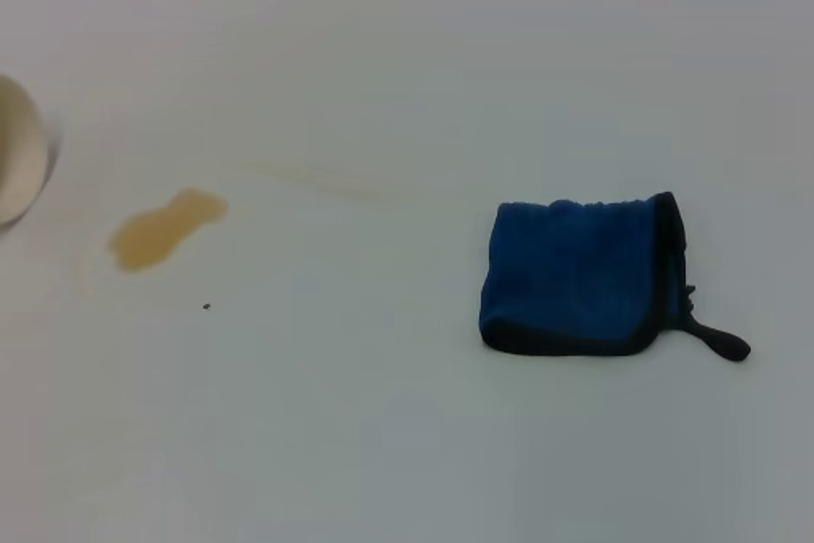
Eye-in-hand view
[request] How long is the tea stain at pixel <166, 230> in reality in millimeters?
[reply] about 78 mm
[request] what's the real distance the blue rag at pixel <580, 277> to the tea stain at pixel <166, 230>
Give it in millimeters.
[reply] about 263 mm
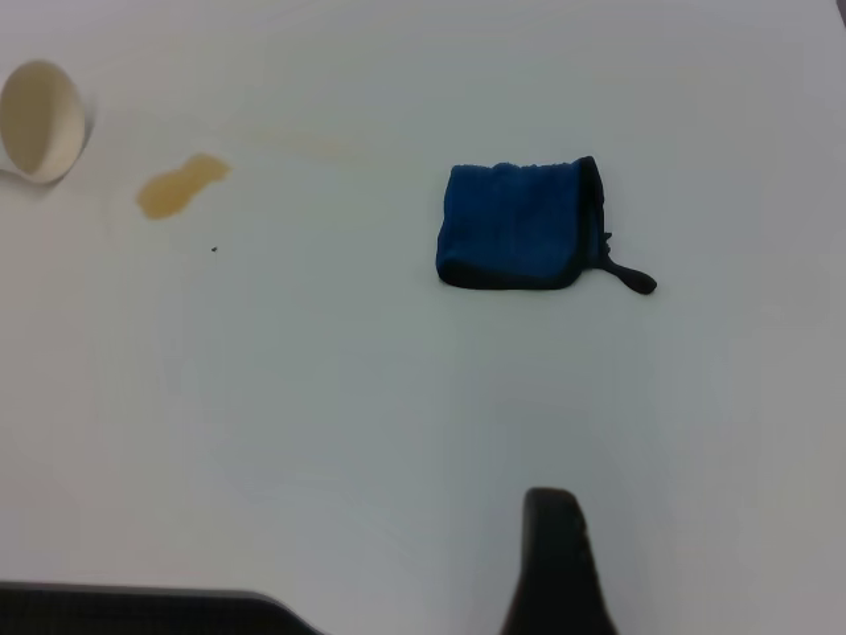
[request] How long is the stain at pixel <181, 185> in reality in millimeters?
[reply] about 74 mm
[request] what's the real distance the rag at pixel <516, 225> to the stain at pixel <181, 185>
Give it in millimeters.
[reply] about 262 mm
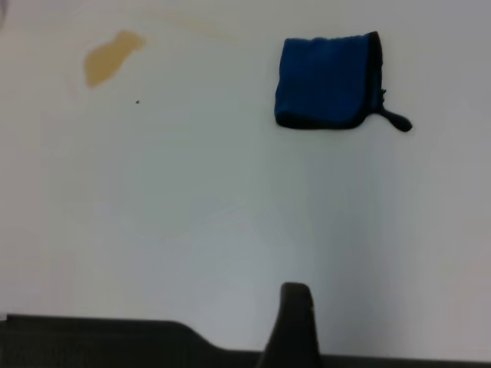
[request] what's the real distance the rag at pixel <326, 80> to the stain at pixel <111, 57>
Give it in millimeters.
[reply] about 265 mm
